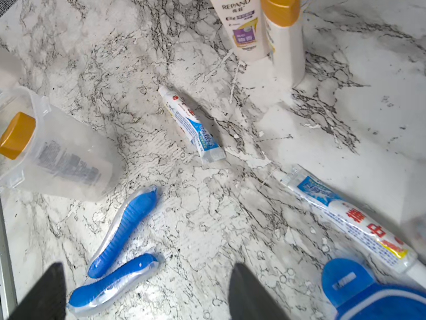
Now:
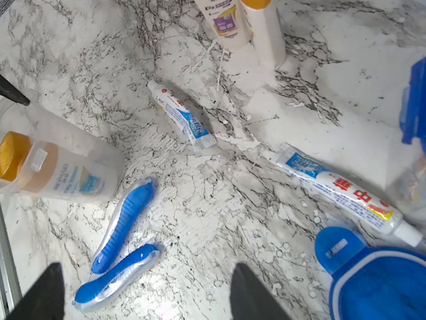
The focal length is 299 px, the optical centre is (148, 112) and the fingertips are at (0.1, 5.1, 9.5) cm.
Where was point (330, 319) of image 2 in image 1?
out of view
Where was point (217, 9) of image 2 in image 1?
[237, 20]
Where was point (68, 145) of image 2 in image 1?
[72, 142]
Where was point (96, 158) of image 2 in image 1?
[100, 159]
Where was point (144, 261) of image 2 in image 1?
[143, 271]
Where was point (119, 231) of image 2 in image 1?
[119, 238]
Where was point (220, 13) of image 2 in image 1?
[241, 25]
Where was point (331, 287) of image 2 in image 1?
out of view
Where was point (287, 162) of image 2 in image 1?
[299, 185]
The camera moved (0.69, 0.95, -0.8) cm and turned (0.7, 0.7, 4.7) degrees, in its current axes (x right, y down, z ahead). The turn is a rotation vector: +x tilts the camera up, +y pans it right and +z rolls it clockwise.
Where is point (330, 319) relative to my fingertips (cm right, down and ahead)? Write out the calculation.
Same point in image 1: out of view, so can't triangulate
Depth ≈ 21.8 cm
Right of the camera ≈ 13.4 cm
Down from the camera ≈ 14.1 cm
From the fingertips = (right, down, depth) - fingertips = (13.4, 14.1, 21.8) - (0.1, 5.1, 9.5) = (13.3, 9.0, 12.3) cm
Would the fingertips close on that exact spot? no
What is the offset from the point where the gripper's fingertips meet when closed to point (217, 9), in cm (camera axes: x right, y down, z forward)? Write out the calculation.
Same point in image 1: (237, 20)
Lens distortion: small
Corrected for the turn = (237, 20) rotated by (-0.7, -0.7, -4.7) degrees = (225, 18)
Parallax in y = 18 - 9 = 9 px, too small to triangulate
Depth ≈ 27.4 cm
Right of the camera ≈ 6.3 cm
Down from the camera ≈ -8.8 cm
From the fingertips = (right, down, depth) - fingertips = (6.3, -8.8, 27.4) - (0.1, 5.1, 9.5) = (6.2, -13.9, 17.9) cm
Would the fingertips close on that exact spot? no
